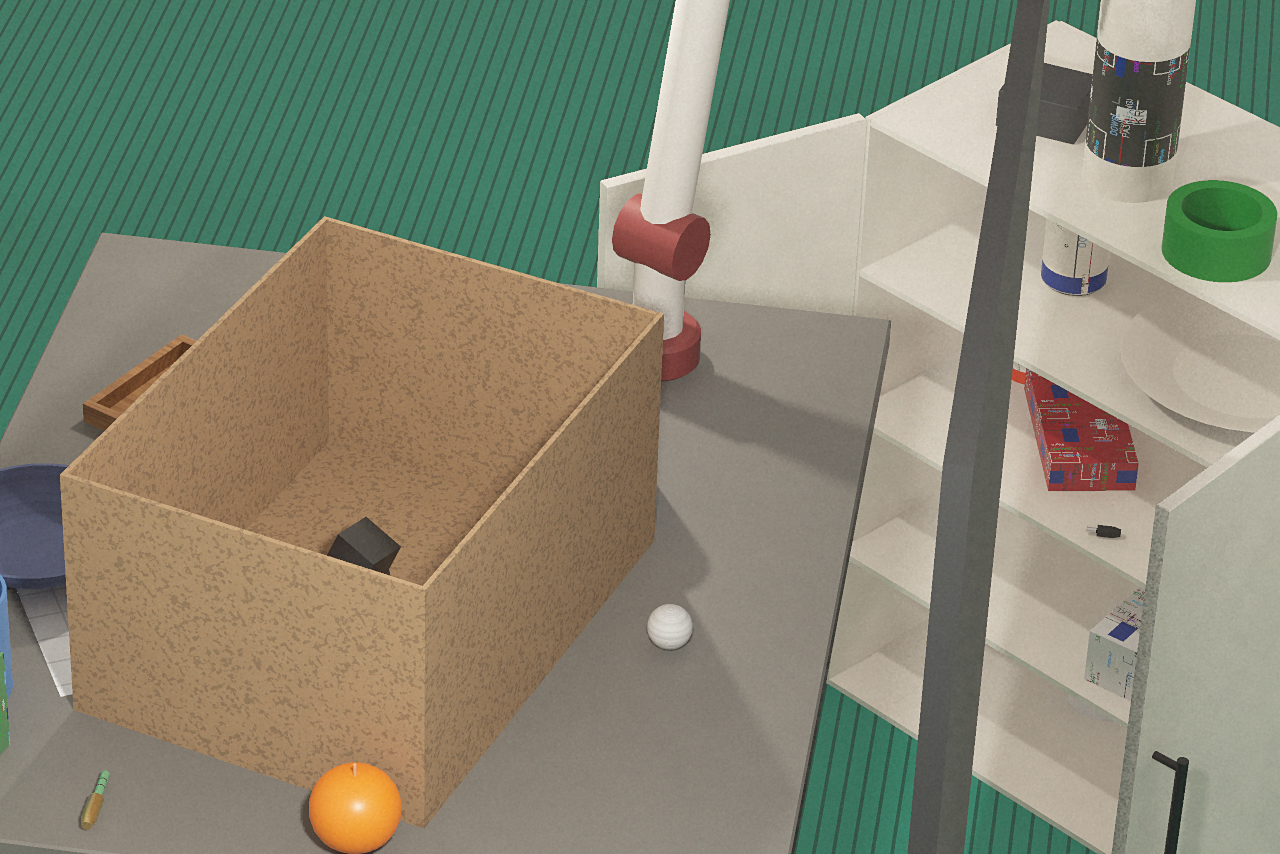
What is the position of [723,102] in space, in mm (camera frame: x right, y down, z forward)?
(110, -427, 5521)

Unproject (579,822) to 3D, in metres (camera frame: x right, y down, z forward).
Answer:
(-0.045, 0.292, 3.095)

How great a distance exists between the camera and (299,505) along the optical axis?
133.91 inches

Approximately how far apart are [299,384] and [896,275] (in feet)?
3.230

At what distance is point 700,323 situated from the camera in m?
3.644

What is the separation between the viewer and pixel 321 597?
3005 mm

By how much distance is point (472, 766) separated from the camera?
3141mm

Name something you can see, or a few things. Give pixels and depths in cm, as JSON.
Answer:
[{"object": "ball", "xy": [669, 626], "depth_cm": 324.4}, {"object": "plug", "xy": [94, 803], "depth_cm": 307.7}]

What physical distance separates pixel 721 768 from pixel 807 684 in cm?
12.4

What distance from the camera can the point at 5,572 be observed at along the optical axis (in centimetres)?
331.3

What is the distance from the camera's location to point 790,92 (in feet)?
18.201

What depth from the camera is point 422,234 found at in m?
5.233

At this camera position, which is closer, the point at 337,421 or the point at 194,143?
the point at 337,421

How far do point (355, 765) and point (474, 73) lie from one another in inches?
103.65

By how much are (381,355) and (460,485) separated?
0.127m

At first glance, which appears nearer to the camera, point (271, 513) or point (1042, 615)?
point (271, 513)

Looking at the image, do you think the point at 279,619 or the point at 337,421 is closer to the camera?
the point at 279,619

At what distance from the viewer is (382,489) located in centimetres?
342.3
